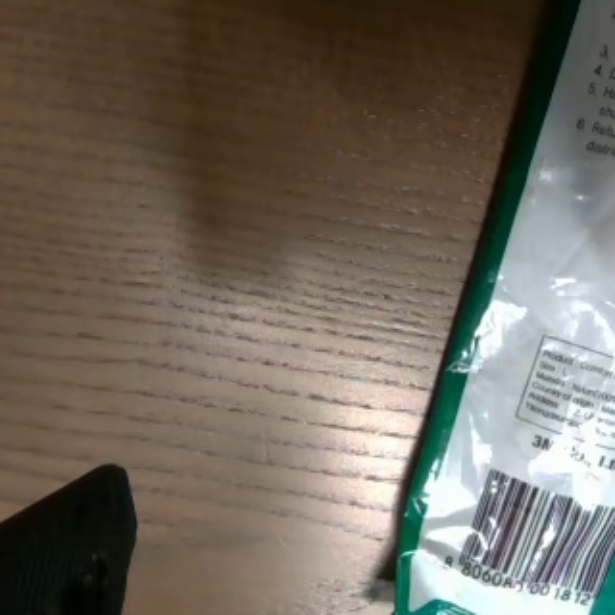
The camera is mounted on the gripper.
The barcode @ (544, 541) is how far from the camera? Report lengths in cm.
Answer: 15.2 cm
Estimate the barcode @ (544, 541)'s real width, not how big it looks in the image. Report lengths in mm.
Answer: 35 mm
